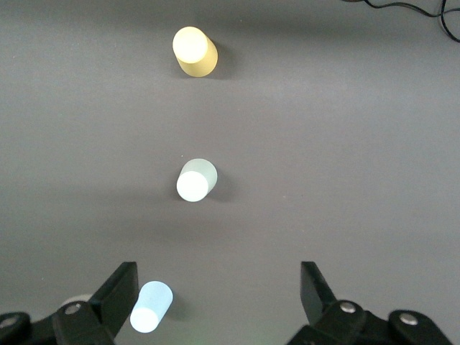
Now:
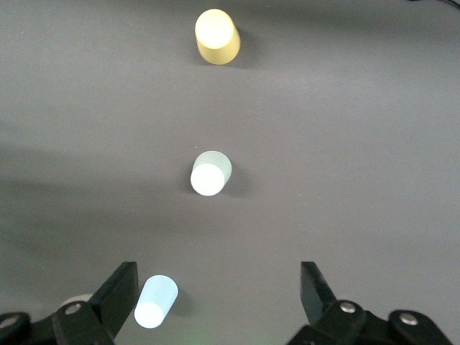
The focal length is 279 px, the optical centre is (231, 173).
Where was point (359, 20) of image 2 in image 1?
[329, 28]
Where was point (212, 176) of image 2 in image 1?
[196, 183]
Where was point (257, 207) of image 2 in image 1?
[244, 210]
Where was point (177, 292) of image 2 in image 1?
[172, 296]
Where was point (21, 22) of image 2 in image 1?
[13, 47]
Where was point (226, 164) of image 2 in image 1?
[211, 171]
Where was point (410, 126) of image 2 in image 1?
[385, 125]
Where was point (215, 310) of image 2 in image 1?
[209, 313]
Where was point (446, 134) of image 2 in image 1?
[420, 132]
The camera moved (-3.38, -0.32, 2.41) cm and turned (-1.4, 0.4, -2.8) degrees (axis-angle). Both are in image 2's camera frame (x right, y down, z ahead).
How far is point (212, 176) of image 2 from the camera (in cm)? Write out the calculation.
Same point in image 1: (196, 183)
Lens distortion: small
Without the rotation = (196, 183) rotated by (1.4, -0.4, 2.8) degrees = (194, 174)
Disparity in x = 194 - 212 = -18 px
Pixels from centre = 194 - 231 = -37 px
Depth = (focal length * move right - pixels from centre * move ahead) / disparity = (279 * (-3.38) - (-37) * 2.41) / (-18) = (-943.02 - (-89.17)) / (-18) = -853.85 / (-18) = 47.4 cm
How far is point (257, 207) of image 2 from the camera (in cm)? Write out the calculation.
Same point in image 1: (244, 210)
Lens distortion: small
Without the rotation = (244, 210) rotated by (1.4, -0.4, 2.8) degrees = (240, 204)
Disparity in x = 240 - 257 = -17 px
Pixels from centre = 240 - 231 = 9 px
Depth = (focal length * move right - pixels from centre * move ahead) / disparity = (279 * (-3.38) - 9 * 2.41) / (-17) = (-943.02 - 21.69) / (-17) = -964.71 / (-17) = 56.7 cm
